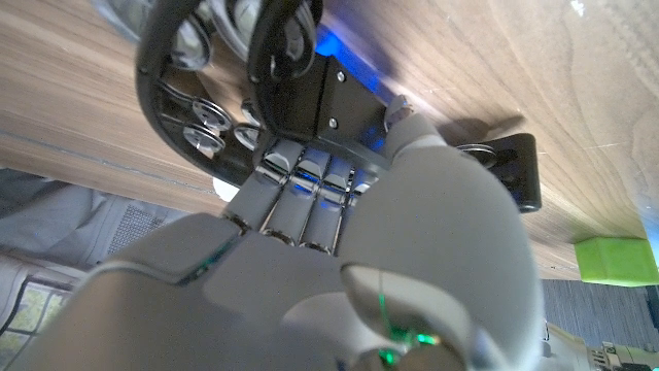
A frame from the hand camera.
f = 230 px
(1) How far away does the spot at pixel [92, 25] sit from the point where this was shot?
[A] 137 mm
[B] 63 mm
[C] 298 mm
[D] 29 mm
Solution: [A]
(2) What's the distance from my viewpoint to the spot at pixel [436, 70]?
[A] 73 mm
[B] 131 mm
Solution: [B]
(3) What's the distance to the spot at pixel [605, 204] from the camera position?
[A] 371 mm
[B] 244 mm
Solution: [B]
(4) What's the camera depth reading for the spot at pixel [411, 78]?
[A] 138 mm
[B] 296 mm
Solution: [A]
(5) The spot at pixel [461, 88] or the spot at pixel [471, 27]: which one is nearer the camera?
[A] the spot at pixel [471, 27]
[B] the spot at pixel [461, 88]
Solution: [A]
(6) What's the z-distance of the spot at pixel [76, 86] from the camera?
[A] 358 mm
[B] 1243 mm
[C] 192 mm
[D] 667 mm
Solution: [C]
